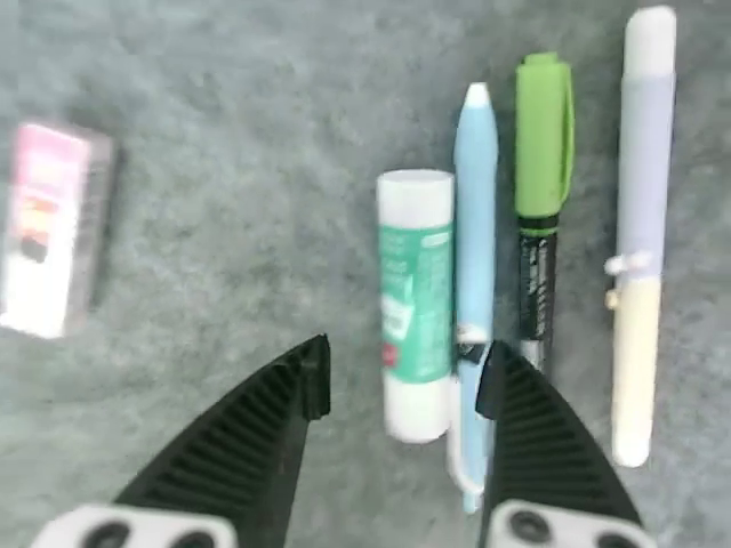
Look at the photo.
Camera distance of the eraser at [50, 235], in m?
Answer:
0.136 metres.
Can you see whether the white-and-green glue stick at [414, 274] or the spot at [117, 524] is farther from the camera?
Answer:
The white-and-green glue stick at [414, 274].
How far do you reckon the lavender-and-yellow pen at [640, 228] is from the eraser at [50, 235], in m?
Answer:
0.162 metres.
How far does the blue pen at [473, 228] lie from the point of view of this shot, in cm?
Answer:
14.5 centimetres.
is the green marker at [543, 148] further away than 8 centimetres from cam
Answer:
Yes.
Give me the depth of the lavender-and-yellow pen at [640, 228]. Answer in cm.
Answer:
14.8 centimetres.
